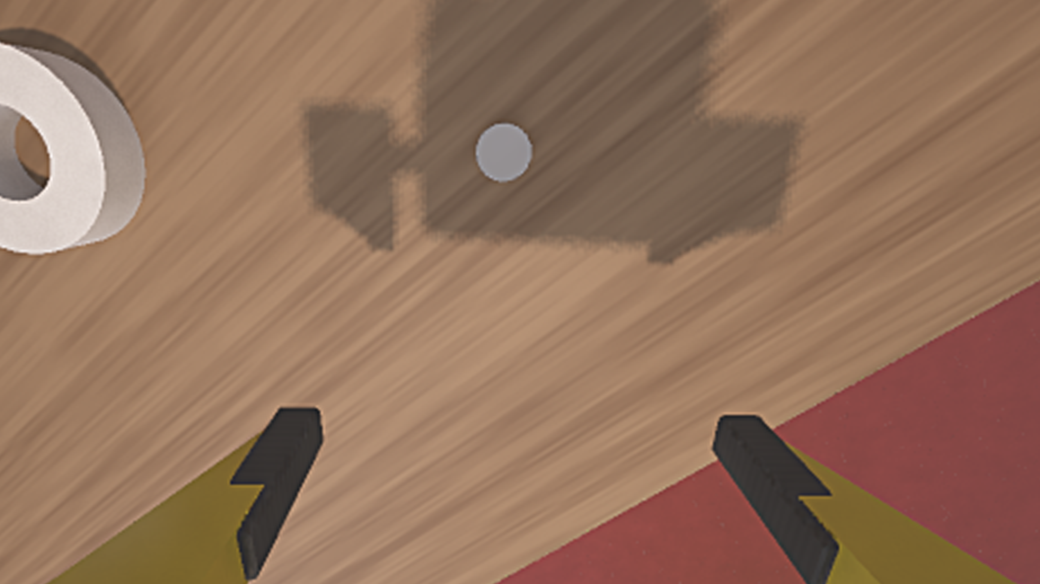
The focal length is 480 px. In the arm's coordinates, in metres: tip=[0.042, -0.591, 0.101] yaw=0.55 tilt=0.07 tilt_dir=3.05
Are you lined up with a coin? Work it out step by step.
Coin: pixel (504, 152)
Going straight down, the gripper lands at: (514, 310)
Offset right in the picture ~ -0.006 m
Offset up in the picture ~ 0.060 m
Picture right, in the arm's axes = (cos(yaw), sin(yaw)) = (cos(0.55), sin(0.55)) = (0.853, 0.523)
Picture up, in the arm's axes = (-sin(yaw), cos(yaw)) = (-0.523, 0.853)
Move = offset right * picture right + offset up * picture up = -0.006 * (0.853, 0.523) + 0.060 * (-0.523, 0.853) = (-0.036, 0.048) m
Goal = tip + move = (0.042, -0.591) + (-0.036, 0.048) = (0.006, -0.543) m
Length of the move = sqrt((-0.036)**2 + 0.048**2) = 0.060 m
Lined up (within 0.02 m)? 0.060 >= 0.02, so no
